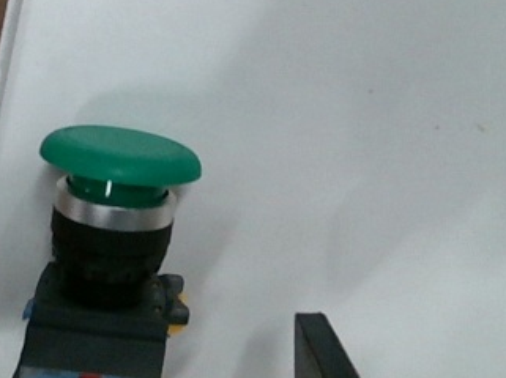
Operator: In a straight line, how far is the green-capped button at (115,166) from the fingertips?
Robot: 55 millimetres
